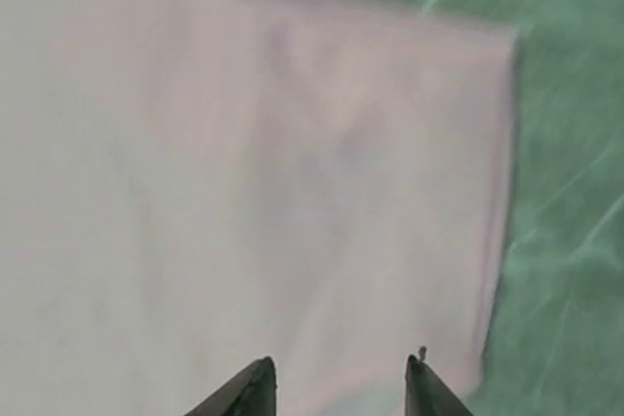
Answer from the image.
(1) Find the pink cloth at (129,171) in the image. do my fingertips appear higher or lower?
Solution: lower
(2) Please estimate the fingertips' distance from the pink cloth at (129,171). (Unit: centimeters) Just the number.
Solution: 17.5
